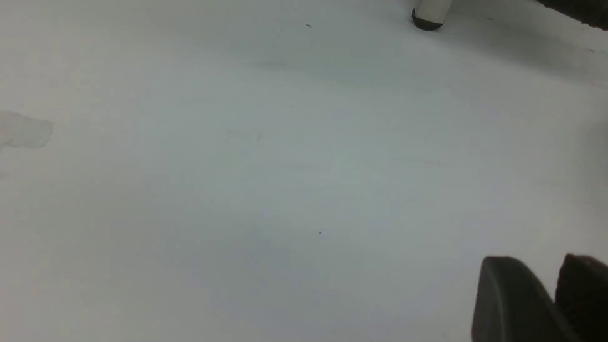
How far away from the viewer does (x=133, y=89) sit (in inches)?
11.96

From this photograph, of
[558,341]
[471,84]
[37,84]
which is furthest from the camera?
[471,84]

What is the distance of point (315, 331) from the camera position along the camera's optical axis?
0.23 meters

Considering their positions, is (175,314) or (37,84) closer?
(175,314)

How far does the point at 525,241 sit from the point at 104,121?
22.2 cm

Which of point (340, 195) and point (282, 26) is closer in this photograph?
point (340, 195)

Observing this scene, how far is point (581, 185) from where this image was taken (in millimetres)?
331

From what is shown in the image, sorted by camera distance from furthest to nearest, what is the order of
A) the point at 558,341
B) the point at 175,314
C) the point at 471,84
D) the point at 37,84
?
the point at 471,84 > the point at 37,84 > the point at 175,314 > the point at 558,341

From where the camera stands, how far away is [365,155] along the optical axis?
308 millimetres

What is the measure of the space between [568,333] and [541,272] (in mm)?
207

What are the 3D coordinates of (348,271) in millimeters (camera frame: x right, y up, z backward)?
(20, -46, -256)

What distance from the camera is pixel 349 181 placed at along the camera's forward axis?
293 mm

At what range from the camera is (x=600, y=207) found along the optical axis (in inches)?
12.66

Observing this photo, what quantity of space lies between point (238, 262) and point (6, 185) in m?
0.10

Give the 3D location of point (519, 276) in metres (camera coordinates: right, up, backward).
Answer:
(0.040, -0.019, -0.104)

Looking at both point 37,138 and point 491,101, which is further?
point 491,101

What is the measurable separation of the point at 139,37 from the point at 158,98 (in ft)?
0.17

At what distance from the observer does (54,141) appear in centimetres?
26.9

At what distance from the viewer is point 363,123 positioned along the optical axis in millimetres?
325

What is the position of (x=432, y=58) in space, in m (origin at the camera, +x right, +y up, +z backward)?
(0.089, 0.078, -0.386)

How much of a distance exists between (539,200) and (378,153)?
95 millimetres

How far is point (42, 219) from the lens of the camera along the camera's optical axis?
24.2 centimetres

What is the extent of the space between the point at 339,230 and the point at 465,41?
0.21m
